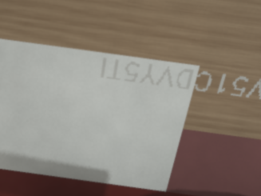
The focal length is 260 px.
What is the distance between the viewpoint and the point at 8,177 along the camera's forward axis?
109 mm

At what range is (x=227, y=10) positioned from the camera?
0.333 feet

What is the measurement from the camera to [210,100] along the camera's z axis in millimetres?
110

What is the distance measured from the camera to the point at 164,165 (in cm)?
11.6

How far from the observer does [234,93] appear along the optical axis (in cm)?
11.0

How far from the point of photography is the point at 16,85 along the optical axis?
0.10 m

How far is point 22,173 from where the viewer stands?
0.358 feet

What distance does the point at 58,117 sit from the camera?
10.4 cm
